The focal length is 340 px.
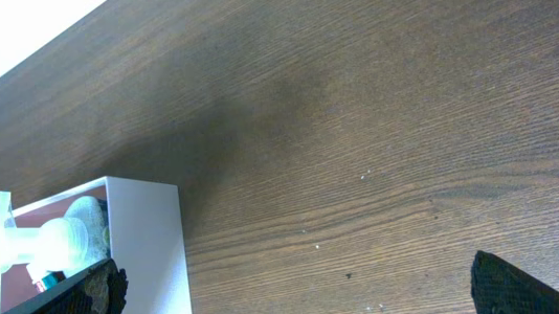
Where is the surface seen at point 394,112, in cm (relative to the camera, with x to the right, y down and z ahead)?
(10.0, -3.9, 29.6)

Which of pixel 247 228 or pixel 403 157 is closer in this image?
pixel 403 157

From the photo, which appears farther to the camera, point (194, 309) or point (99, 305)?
point (194, 309)

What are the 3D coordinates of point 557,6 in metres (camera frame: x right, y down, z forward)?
(0.213, -0.115, 0.254)

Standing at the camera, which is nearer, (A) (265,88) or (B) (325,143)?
(B) (325,143)

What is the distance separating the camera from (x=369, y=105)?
0.307 metres

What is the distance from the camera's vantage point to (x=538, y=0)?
0.260 metres

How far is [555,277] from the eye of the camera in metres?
0.229

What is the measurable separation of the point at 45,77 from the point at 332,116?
499mm

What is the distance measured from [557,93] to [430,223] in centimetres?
13.3

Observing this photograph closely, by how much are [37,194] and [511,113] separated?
60.2 cm

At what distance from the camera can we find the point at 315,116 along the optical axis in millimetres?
329

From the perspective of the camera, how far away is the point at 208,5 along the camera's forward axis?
417 millimetres

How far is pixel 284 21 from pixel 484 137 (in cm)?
22.7

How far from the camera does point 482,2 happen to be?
0.278 meters

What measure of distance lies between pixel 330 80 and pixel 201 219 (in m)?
0.198

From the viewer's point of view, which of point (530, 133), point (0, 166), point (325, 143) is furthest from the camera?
point (0, 166)

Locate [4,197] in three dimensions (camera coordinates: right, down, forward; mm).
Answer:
(-204, 30, 253)

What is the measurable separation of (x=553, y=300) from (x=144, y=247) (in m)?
0.327

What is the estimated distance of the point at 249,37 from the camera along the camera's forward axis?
0.381m

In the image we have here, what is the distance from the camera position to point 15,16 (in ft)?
1.650

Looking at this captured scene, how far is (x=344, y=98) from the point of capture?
0.318 metres

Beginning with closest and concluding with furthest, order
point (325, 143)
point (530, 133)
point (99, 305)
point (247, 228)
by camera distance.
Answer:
point (99, 305)
point (530, 133)
point (325, 143)
point (247, 228)
